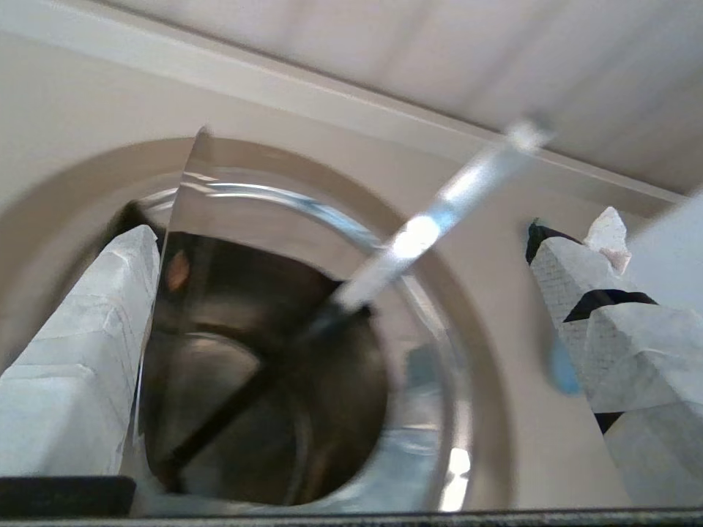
What is the depth value of the spot at pixel (x=142, y=98)? In mm, please. Just the number.

284

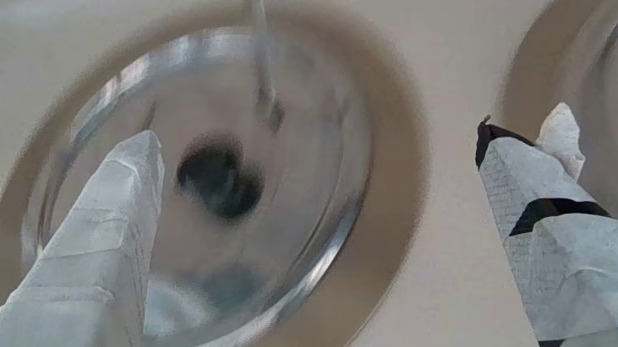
What is the depth value of the spot at pixel (x=584, y=81)? In mm, please. Just the number.

302

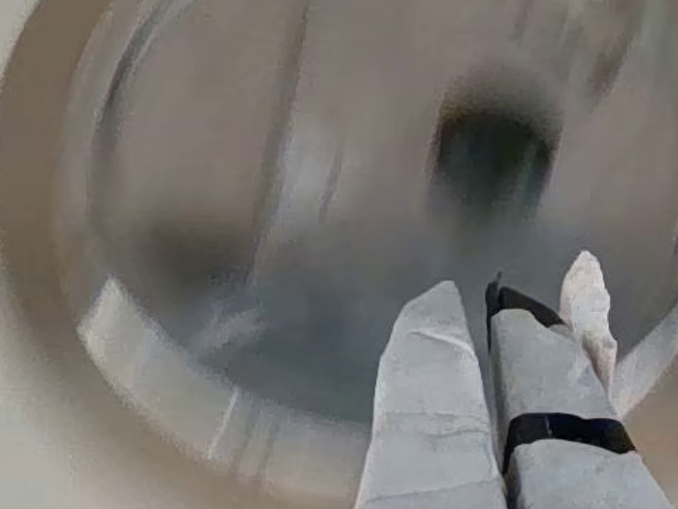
What is the depth value of the lid located at (x=295, y=183)? In mm, please. Just the number.

352

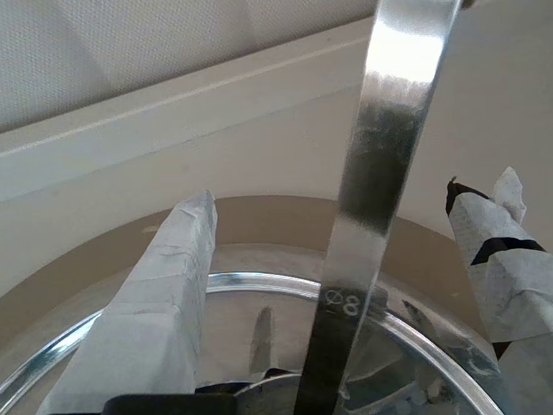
What is the depth value of the spot at pixel (x=458, y=330)? In mm, please. Just the number.

143

